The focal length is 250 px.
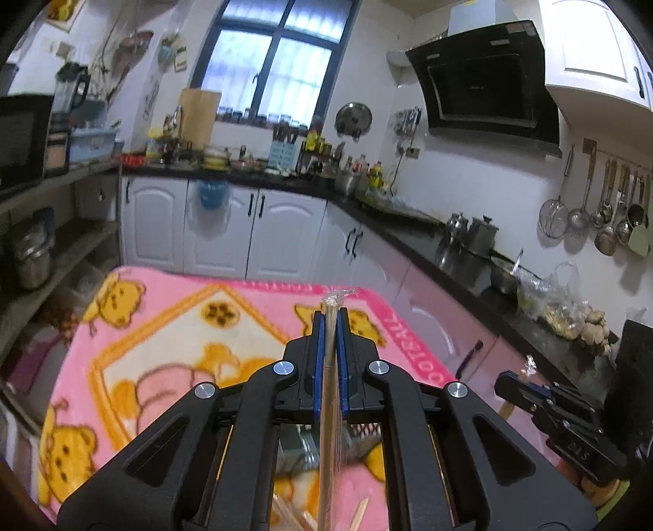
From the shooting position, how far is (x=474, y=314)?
0.537 meters

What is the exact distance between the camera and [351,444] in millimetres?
229

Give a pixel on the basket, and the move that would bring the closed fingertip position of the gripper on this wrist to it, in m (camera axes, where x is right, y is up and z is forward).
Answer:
[298,445], offset (-0.029, -0.159, 0.080)

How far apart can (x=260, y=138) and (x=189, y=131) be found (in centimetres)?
55.2

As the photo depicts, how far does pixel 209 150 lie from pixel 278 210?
0.690m

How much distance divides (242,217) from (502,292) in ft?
4.237

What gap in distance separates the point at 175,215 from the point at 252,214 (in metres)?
0.459

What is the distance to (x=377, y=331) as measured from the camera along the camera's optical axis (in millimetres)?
612

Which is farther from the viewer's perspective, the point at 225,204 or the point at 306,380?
the point at 225,204

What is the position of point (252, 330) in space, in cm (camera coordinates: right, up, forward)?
(-15.5, -14.7, 50.0)

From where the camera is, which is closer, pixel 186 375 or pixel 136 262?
pixel 186 375

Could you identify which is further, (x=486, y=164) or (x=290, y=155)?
(x=290, y=155)

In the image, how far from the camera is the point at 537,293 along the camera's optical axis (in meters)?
0.462

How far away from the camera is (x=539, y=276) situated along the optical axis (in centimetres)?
76.4

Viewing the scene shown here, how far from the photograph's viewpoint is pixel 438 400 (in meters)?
0.065

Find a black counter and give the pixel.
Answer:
[469,265]

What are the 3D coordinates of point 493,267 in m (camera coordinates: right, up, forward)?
(0.476, -0.021, 0.604)

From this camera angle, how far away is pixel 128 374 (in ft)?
0.941

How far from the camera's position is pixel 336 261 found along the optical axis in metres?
1.316
